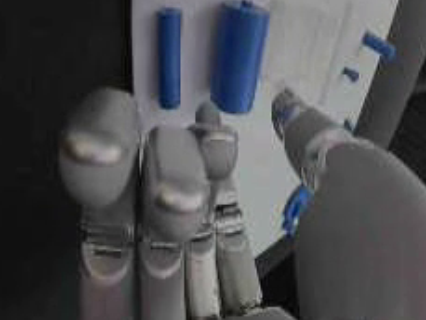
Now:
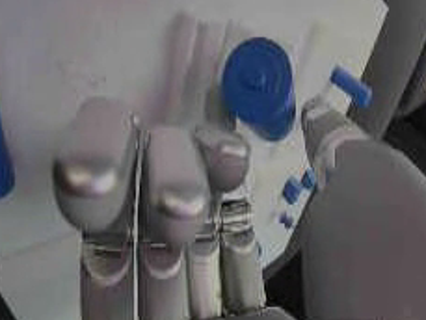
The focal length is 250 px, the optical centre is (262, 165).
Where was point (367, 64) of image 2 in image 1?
[390, 27]
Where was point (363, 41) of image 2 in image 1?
[384, 11]
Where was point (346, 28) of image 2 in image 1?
[372, 0]
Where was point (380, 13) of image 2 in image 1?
out of view
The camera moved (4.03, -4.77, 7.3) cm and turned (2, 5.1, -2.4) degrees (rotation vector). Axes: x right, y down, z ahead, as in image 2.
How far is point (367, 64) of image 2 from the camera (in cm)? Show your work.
Match in image 1: (390, 27)
Lens distortion: too large to triangulate
Estimated depth ≈ 31.2 cm
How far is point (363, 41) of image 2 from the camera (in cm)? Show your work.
Match in image 1: (384, 11)
Lens distortion: too large to triangulate
Estimated depth ≈ 26.7 cm
